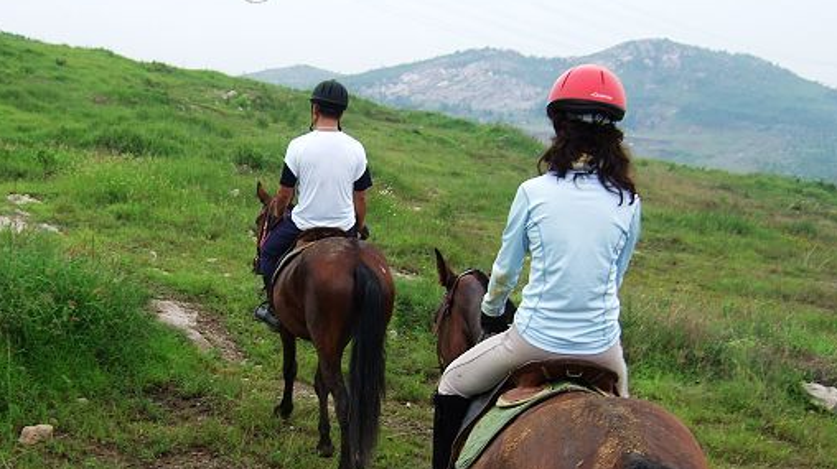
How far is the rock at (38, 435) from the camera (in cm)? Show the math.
Edges: (18, 437), (54, 431)
True size ≈ 24.1 cm
Apparent size = √((54 − 18)² + (437 − 431)²) = 36 px
Focal length ≈ 870 px
Distance = focal length × true size / apparent size = 870 × 24.1 / 36 = 582.4 cm
